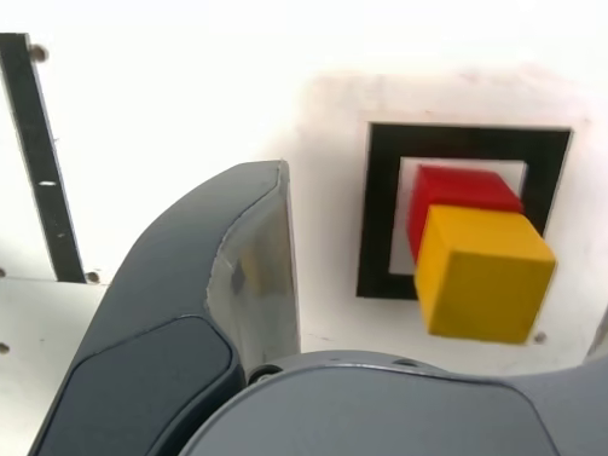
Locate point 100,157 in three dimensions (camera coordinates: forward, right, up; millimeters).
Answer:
(252, -112, 38)

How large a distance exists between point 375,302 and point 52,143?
20.5 centimetres

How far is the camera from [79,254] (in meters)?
0.284

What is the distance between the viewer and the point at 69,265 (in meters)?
0.288

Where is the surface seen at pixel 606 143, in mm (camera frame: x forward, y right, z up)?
(233, 147, 41)

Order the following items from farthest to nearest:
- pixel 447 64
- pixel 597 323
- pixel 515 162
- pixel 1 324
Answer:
pixel 1 324, pixel 597 323, pixel 515 162, pixel 447 64

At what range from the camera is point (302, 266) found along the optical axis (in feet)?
0.909

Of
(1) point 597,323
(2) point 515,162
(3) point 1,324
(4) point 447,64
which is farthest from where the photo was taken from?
(3) point 1,324

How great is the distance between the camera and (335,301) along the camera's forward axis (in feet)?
0.945

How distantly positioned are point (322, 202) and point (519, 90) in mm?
110

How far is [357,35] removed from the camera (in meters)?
0.216

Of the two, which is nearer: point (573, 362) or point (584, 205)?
point (584, 205)

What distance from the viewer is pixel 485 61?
0.218 metres

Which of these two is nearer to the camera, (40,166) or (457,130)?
(457,130)

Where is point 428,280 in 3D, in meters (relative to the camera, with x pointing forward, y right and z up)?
(0.203, 0.052, -0.022)

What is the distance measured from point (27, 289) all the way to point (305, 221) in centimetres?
19.0

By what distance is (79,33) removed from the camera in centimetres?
22.2

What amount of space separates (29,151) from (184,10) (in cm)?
12.0

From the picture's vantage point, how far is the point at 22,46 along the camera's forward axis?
0.226 m

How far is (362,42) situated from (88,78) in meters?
0.138

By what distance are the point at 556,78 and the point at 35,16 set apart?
0.250 metres

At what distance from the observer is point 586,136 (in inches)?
9.12

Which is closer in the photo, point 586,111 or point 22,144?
point 586,111
